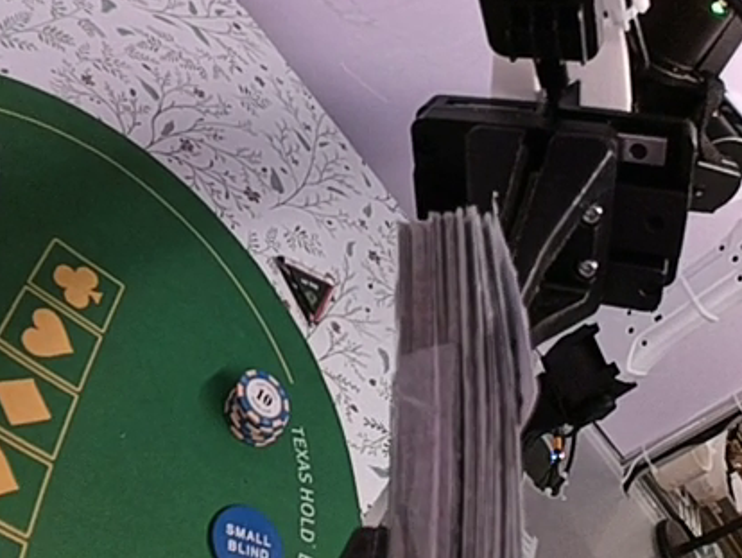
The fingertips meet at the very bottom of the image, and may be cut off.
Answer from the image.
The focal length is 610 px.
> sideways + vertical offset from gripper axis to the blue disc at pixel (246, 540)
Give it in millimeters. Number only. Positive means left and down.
106, 202
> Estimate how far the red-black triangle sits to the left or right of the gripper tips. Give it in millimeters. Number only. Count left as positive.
104
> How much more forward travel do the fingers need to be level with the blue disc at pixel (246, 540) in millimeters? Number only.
145
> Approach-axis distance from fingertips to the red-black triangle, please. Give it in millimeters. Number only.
386
